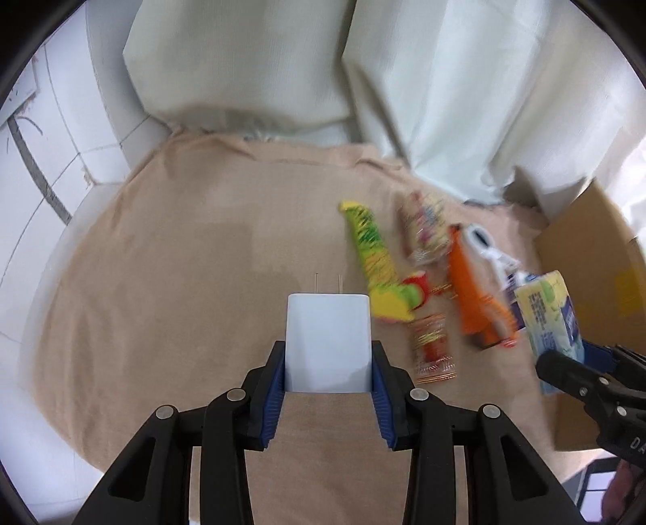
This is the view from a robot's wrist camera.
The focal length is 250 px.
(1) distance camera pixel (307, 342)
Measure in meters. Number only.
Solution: 0.099
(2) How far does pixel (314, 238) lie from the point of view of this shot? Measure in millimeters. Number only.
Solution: 234
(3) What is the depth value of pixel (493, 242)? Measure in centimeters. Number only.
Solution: 26.7
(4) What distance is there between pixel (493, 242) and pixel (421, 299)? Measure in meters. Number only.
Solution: 0.165
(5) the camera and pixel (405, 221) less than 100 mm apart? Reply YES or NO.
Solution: NO
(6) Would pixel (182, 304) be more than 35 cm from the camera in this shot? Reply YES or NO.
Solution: NO
